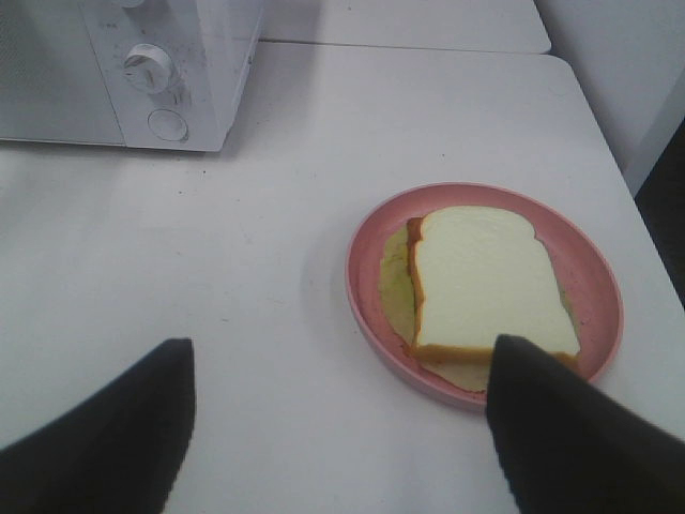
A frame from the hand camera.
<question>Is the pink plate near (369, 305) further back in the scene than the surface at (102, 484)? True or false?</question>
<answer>true</answer>
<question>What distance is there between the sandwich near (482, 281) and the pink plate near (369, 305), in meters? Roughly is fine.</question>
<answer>around 0.09 meters</answer>
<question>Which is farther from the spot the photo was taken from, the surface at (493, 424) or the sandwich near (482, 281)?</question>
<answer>the sandwich near (482, 281)</answer>
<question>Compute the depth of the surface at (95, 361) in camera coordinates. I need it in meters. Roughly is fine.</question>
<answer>around 0.39 meters</answer>
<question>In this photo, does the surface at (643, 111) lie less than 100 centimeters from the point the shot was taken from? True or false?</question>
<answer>true</answer>
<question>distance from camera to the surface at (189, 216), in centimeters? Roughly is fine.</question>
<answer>around 49 centimeters</answer>
